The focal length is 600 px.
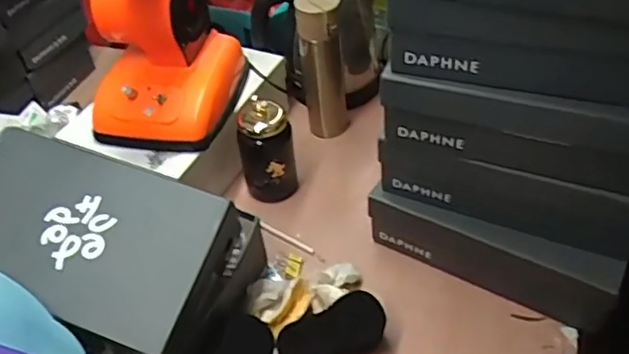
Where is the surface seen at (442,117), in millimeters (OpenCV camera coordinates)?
(133, -62, 625)

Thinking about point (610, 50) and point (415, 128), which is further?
point (415, 128)

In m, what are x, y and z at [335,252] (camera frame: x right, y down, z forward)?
(0.028, 0.100, 0.812)

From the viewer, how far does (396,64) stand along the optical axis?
614 millimetres

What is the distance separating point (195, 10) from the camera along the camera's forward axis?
2.645ft

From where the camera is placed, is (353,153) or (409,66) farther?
(353,153)

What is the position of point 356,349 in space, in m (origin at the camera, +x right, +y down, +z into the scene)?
(0.048, 0.199, 0.713)

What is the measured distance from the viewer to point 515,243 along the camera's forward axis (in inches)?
27.47

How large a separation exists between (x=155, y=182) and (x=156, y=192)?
1.2 centimetres

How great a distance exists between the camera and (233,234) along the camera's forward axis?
721 millimetres

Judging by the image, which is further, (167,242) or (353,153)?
(353,153)

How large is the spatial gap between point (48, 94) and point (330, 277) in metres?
0.652

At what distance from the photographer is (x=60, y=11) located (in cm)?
105.1

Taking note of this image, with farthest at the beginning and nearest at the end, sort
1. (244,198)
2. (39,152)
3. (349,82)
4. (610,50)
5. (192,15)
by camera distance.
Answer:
(349,82), (244,198), (192,15), (39,152), (610,50)

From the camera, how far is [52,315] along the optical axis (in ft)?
1.966

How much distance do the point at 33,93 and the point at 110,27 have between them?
305 mm

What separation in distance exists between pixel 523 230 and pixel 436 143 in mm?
148

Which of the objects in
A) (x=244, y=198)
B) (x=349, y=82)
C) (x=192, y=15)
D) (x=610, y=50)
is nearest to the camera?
(x=610, y=50)

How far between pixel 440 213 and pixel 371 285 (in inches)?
5.10

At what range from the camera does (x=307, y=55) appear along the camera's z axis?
0.873m

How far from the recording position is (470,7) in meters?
0.536

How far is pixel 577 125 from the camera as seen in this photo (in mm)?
574

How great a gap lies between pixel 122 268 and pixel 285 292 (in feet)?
0.680
